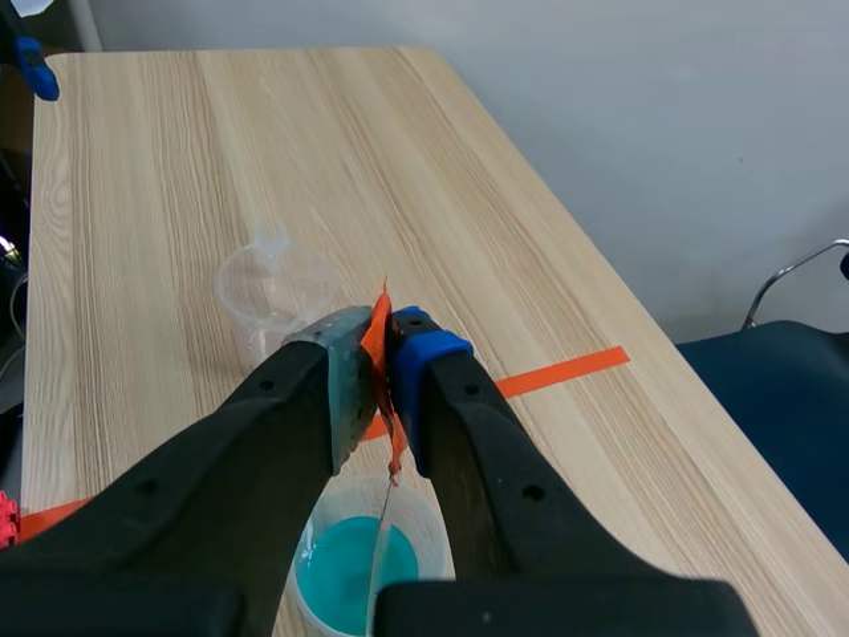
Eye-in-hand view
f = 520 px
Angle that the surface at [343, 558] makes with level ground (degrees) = 3
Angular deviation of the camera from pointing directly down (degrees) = 39
